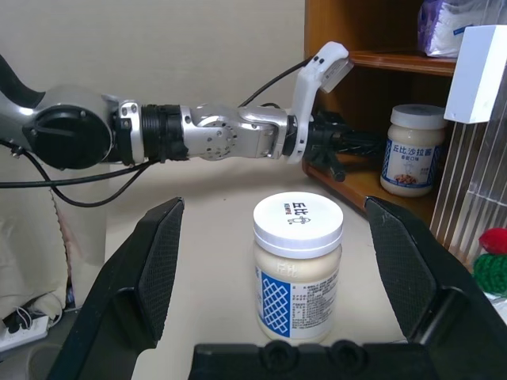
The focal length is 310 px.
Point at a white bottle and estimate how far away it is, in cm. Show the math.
Position in the image: (298, 226)
Edges: (256, 268), (337, 268)
Span in pixels = 337 - 256 = 81 px
Physical span: about 5.1 cm
Distance = focal length * physical span / span in pixels = 310 * 5.1 / 81 = 19.5 cm
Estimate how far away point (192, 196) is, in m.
0.412
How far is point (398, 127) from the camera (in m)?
0.308
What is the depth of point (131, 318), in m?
0.070
